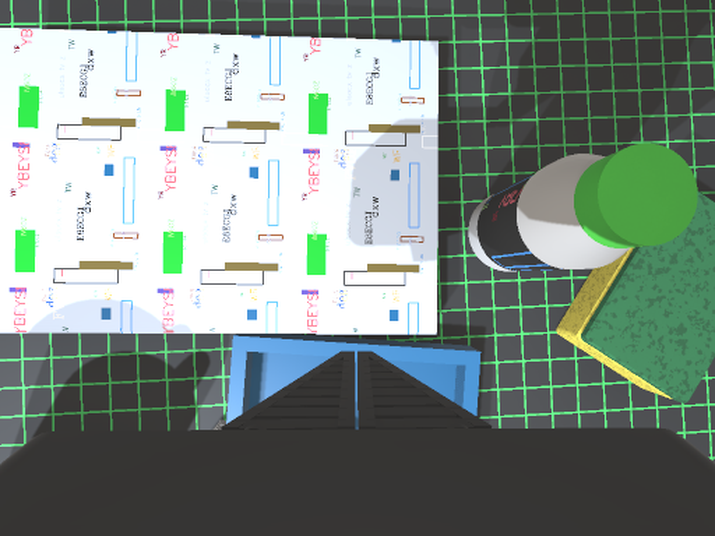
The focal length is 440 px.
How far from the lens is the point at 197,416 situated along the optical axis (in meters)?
0.225

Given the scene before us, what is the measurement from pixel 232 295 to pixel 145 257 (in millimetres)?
43

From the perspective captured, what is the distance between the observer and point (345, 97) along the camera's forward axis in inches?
8.17

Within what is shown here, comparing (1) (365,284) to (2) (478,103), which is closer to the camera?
(1) (365,284)

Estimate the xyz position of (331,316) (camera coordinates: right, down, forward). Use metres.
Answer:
(-0.012, 0.023, 0.205)

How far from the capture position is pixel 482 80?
235mm

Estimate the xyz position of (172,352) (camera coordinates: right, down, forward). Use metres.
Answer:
(-0.095, 0.043, 0.225)

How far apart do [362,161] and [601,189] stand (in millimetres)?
109

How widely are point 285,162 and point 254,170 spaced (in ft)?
0.049

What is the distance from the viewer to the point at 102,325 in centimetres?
20.1

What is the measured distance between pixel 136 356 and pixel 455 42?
0.235m

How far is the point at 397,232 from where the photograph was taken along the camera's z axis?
8.16 inches

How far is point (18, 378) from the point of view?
22.2cm

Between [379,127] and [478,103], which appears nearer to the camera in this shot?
[379,127]

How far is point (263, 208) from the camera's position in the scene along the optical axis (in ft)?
0.672

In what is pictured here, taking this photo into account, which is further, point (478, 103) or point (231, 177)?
point (478, 103)

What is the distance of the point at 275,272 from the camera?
0.204 meters
